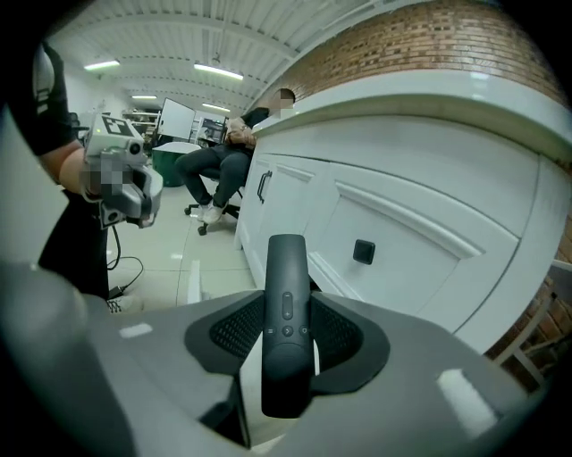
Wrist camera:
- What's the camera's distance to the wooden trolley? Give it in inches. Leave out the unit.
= not in the image
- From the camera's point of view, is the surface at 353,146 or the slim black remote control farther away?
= surface at 353,146
